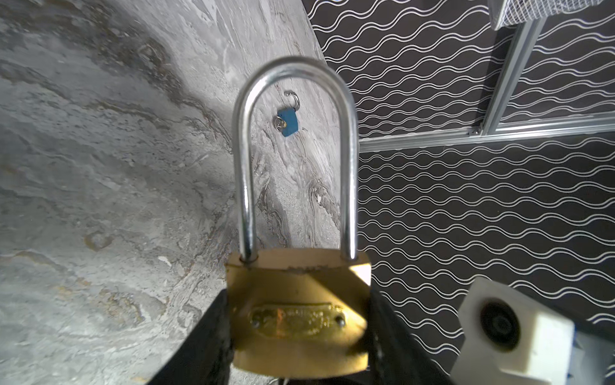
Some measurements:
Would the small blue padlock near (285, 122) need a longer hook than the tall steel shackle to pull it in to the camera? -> Yes.
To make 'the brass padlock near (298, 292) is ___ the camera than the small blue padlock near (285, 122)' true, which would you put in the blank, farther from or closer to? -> Closer to.
